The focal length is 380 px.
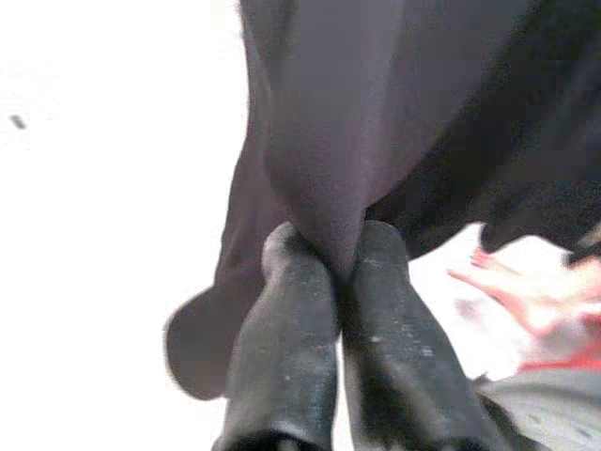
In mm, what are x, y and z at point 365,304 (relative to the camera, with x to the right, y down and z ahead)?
(10, 13, 63)

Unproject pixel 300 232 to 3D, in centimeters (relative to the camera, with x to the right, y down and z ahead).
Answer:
(-0.1, 0.1, 7.5)

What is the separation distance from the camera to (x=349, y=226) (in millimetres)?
70

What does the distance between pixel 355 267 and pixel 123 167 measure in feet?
2.808

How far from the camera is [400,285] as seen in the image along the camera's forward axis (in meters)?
0.064

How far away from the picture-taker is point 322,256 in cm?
7.1

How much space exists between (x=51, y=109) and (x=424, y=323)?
3.270 ft

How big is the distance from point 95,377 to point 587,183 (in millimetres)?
723

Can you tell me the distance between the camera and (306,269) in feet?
0.220

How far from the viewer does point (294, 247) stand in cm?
7.2

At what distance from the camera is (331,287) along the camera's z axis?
0.067 metres

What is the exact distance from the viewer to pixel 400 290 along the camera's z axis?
0.207ft

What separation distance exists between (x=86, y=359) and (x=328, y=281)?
724 mm

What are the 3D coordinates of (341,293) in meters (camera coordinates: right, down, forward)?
(0.007, 0.012, 0.070)

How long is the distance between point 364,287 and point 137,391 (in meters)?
0.704

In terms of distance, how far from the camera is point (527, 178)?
0.582 feet

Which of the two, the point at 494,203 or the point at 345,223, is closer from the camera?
the point at 345,223

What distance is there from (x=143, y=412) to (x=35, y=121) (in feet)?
2.113

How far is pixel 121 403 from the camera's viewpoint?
630 millimetres
